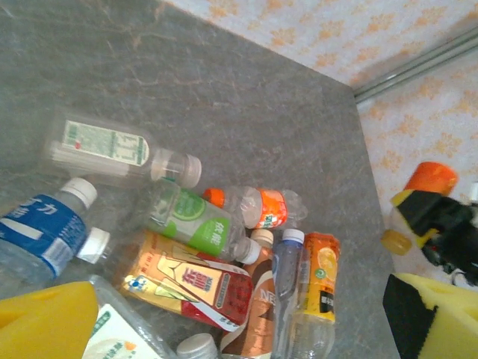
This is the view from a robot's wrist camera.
To drag a selection box from the center of the orange-label bottle at column 323, row 247 to the center of the white-labelled bottle at column 199, row 345 in top-origin pixel coordinates, would the y displacement be negative or positive?
Answer: positive
Suppose the image is a map with north at the bottom. Is the white-labelled bottle at column 199, row 345 north of the orange-label bottle at column 323, row 247?
Answer: yes
To bring the camera into contact with one of the orange-label bottle at column 323, row 247 or the white-labelled bottle at column 199, row 345, which needs more travel?
Answer: the orange-label bottle
Leaving out the nearer of the white-labelled bottle at column 199, row 345 and the orange-label bottle at column 323, row 247 to the camera, is the orange-label bottle at column 323, row 247 the one left?
Answer: yes
To slide the orange-label bottle at column 323, row 247 away from the white-labelled bottle at column 199, row 345, which way do I push it, left or right, from the camera's view?
Answer: right
Interpolating halfway from the orange-label bottle at column 323, row 247 toward the blue label at column 43, row 227, is the new point to the left or right of where you started?
Answer: left
